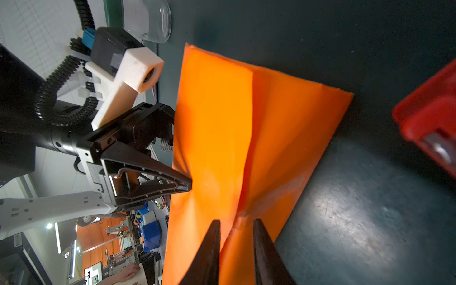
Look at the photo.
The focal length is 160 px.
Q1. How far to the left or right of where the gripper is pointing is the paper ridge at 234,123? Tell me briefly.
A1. Maybe 0.1 in to the right.

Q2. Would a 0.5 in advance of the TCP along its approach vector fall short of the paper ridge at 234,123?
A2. Yes

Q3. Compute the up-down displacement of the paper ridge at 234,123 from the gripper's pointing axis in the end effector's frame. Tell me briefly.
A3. That's 2.1 in up, gripper frame.

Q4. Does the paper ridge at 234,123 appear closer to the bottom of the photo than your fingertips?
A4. No.

